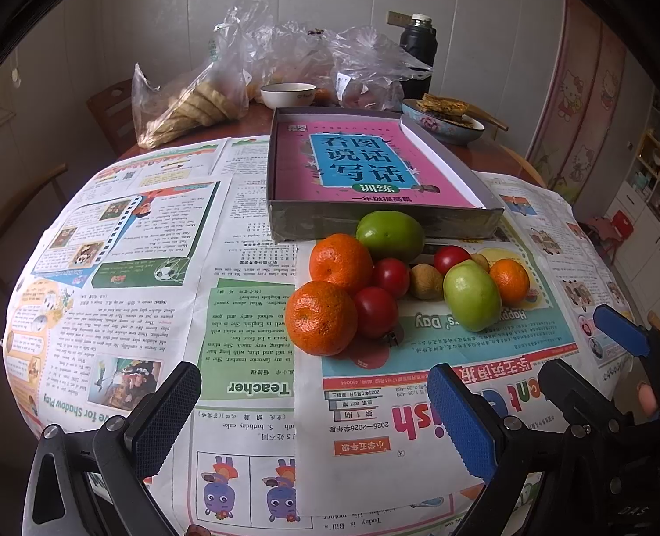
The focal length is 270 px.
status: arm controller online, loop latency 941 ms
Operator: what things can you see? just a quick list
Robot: fruit, newspapers, box, pink book, plastic bags, bowls, black bottle, grippers
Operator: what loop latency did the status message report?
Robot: 941 ms
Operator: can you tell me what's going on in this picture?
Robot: black gripper jaws reach over a newspaper-covered table with a pile of fruit, a shallow box holding a pink book, and some plastic bags at the back.
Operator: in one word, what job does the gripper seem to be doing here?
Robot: sorting
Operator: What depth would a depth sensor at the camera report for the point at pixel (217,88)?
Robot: 39.8 centimeters
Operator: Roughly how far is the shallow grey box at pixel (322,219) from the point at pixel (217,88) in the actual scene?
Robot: 41.1 centimeters
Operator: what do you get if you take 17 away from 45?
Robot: 28
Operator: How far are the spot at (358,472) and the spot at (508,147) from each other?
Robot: 182.4 centimeters
